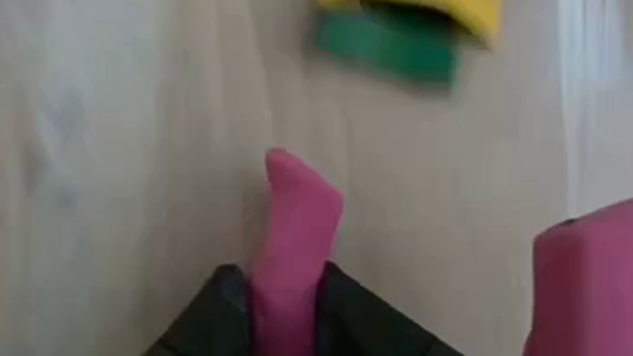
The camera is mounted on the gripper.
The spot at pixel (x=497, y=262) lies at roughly 0.13 metres from the camera.
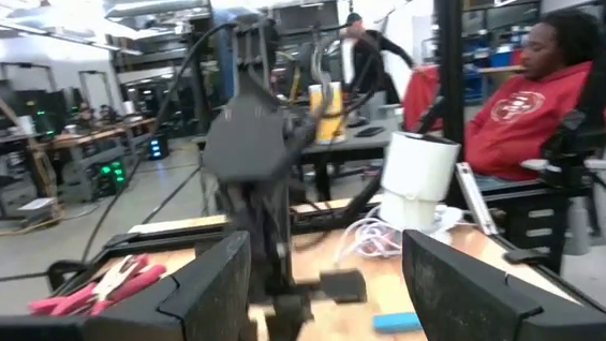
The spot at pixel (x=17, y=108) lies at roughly 4.17 metres from the camera.
